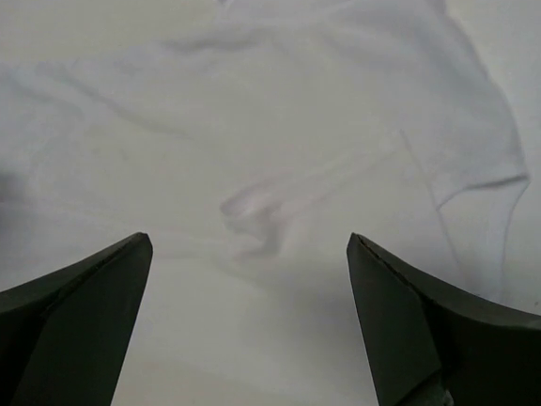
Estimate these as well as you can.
the depth at the spot at pixel (288, 233)? [meters] No need to be exact.
Answer:
Around 0.30 meters.
whats closer to the camera the spot at pixel (226, 163) or the spot at pixel (3, 193)
Answer:
The spot at pixel (226, 163) is closer to the camera.
camera to the spot at pixel (152, 300) distance pls
[meters] No need to be exact.
Answer:
Around 0.36 meters.
Give me the range from the camera to the spot at pixel (350, 192). [meters] No need to be exact.
Answer:
The spot at pixel (350, 192) sits about 0.28 meters away.
